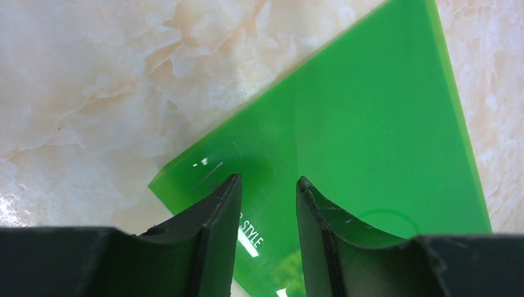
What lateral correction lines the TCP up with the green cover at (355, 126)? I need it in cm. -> right: 6.7 centimetres
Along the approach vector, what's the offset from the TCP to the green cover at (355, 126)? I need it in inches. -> approximately 2.4 inches
